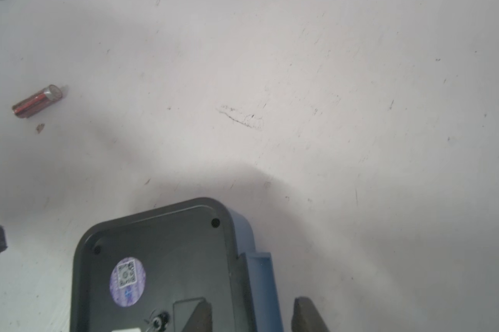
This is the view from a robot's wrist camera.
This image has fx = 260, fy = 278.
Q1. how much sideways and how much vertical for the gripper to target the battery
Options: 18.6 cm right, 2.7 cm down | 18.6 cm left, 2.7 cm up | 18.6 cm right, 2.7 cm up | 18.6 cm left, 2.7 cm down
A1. 18.6 cm left, 2.7 cm up

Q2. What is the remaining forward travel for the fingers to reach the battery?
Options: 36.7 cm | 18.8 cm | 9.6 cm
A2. 18.8 cm

